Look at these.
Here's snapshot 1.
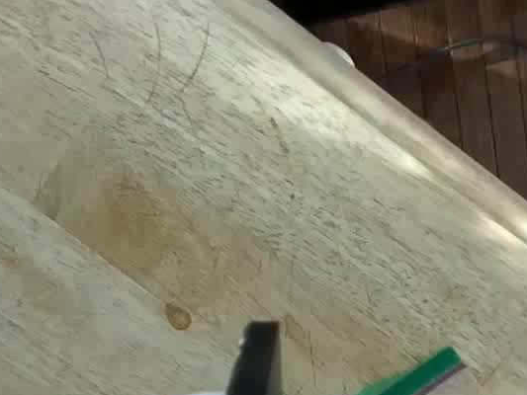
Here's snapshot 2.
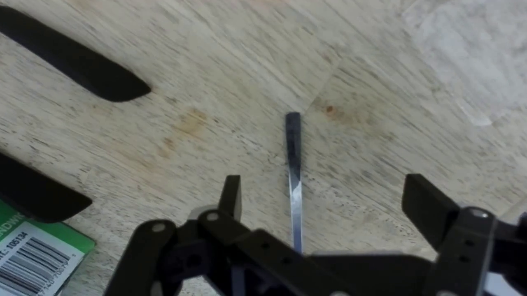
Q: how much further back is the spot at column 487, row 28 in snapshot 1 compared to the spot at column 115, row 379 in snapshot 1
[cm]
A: Estimated 84.6 centimetres.
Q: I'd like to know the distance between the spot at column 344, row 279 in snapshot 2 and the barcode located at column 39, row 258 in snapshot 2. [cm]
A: My estimate is 17.4 centimetres.
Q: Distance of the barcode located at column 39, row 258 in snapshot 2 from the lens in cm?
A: It's 17.0 centimetres away.
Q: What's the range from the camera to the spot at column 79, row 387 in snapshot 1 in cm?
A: I'd estimate 42.9 centimetres.
